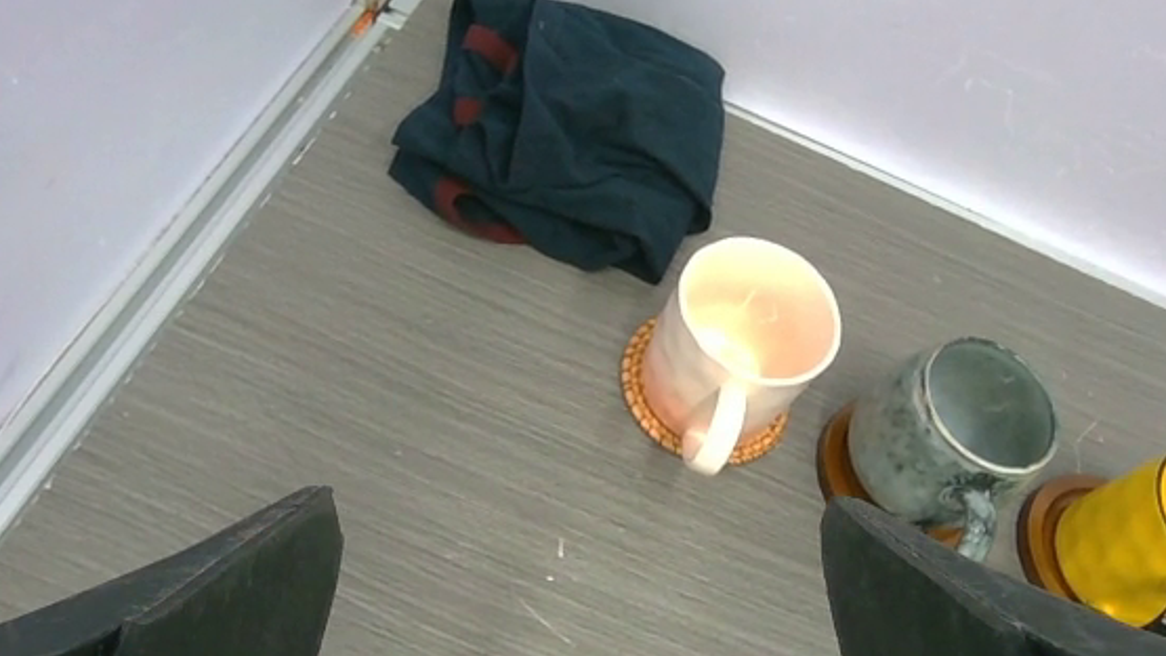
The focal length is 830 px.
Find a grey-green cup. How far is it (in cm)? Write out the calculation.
Pixel: (956, 432)
Edge pixels: (881, 386), (1027, 483)
Span in the image = sqrt((1027 - 881)**2 + (483 - 386)**2) = 175 px
Physical span ~ 8.5 cm
Depth = focal length * physical span / span in the image = 830 * 8.5 / 175 = 40.3 cm
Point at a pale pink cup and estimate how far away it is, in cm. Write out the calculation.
Pixel: (751, 322)
Edge pixels: (657, 415), (809, 263)
Span in the image = sqrt((809 - 657)**2 + (415 - 263)**2) = 215 px
Physical span ~ 11.5 cm
Depth = focal length * physical span / span in the image = 830 * 11.5 / 215 = 44.4 cm
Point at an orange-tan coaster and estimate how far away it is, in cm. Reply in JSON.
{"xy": [629, 371], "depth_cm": 49.1}
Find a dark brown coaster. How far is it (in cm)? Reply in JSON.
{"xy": [1036, 526], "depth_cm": 49.6}
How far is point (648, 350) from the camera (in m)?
0.460
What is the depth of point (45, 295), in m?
0.407
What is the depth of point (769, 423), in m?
0.450
